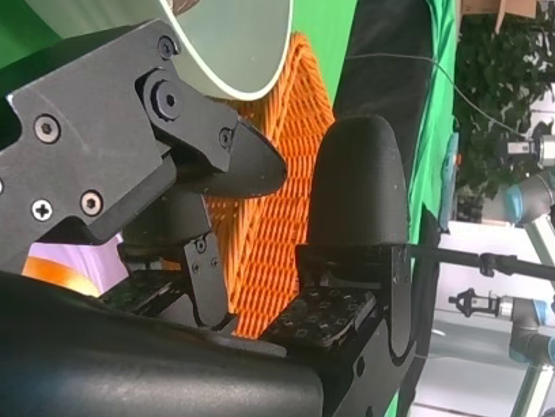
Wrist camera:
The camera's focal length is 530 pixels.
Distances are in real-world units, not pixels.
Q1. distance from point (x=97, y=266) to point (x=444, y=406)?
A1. 1.782 m

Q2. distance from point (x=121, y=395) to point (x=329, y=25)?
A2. 0.695 m

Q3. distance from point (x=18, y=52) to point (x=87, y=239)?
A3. 0.198 m

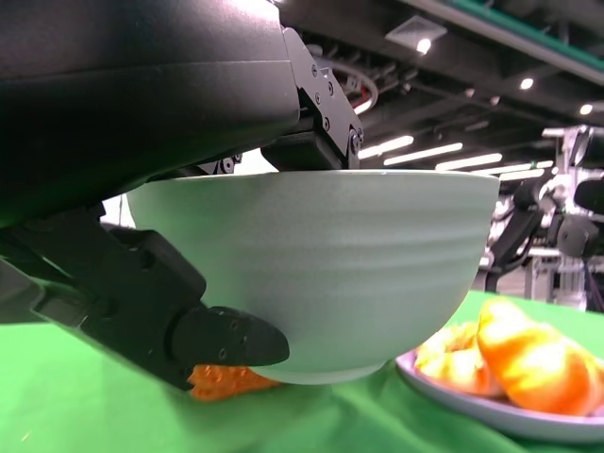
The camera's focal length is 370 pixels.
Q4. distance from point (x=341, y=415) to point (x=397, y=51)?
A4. 4.753 m

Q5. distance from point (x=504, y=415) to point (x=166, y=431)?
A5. 0.241 m

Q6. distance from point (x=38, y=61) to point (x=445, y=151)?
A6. 6.880 m

